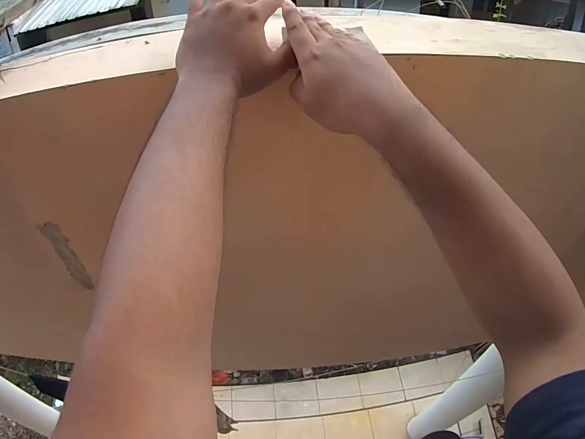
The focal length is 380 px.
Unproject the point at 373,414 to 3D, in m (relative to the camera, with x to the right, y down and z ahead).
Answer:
(0.703, 1.752, 3.021)

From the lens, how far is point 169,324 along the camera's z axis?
0.184m

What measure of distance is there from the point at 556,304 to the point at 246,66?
0.339m

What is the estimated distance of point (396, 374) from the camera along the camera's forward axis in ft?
11.429

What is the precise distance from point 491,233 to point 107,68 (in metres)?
0.412

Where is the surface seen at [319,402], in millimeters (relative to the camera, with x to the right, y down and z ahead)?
(247, 1765, 3351)

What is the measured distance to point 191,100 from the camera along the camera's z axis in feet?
0.981

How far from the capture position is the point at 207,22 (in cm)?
33.3

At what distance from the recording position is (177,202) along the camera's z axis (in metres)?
0.231

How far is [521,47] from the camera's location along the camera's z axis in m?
0.393

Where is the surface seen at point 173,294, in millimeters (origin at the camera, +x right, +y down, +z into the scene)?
(-62, 41, 191)

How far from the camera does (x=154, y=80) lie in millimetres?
371

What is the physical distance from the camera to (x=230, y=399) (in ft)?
10.874

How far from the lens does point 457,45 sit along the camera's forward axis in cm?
39.2
